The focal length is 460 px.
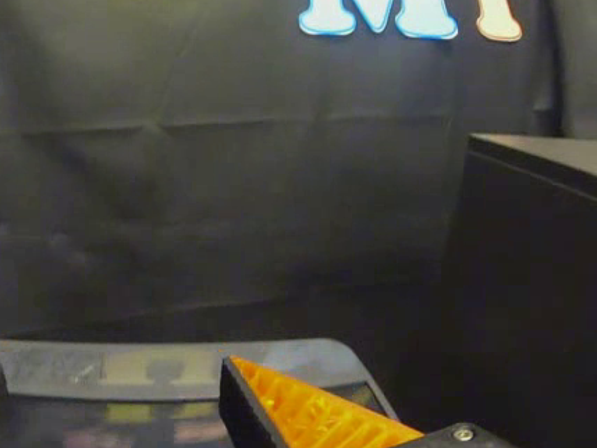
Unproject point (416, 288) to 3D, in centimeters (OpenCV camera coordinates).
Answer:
(28.7, 17.1, 104.2)

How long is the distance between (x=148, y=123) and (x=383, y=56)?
49.1 centimetres

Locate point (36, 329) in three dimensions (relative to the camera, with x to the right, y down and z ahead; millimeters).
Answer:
(-446, 230, 696)

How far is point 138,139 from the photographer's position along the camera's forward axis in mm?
710

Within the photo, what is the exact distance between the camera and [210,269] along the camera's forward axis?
2.746ft

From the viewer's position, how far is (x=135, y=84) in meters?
0.685

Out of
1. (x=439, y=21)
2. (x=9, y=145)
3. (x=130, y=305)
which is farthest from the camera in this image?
(x=439, y=21)

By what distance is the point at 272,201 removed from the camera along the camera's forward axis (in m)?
0.849

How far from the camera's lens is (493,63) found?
3.116 feet

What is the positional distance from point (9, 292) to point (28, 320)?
0.241ft

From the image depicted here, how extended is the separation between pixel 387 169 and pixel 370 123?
11.1 cm

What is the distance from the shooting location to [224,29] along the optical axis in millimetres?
732

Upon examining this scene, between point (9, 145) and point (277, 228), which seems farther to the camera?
point (277, 228)

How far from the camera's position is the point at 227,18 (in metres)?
0.728

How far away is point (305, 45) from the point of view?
2.611 ft

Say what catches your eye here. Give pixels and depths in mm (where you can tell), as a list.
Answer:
- dark box (587,288)
- big black cloth wall (52,135): 630 mm

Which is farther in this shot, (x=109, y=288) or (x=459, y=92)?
(x=459, y=92)

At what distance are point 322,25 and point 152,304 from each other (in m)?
0.682
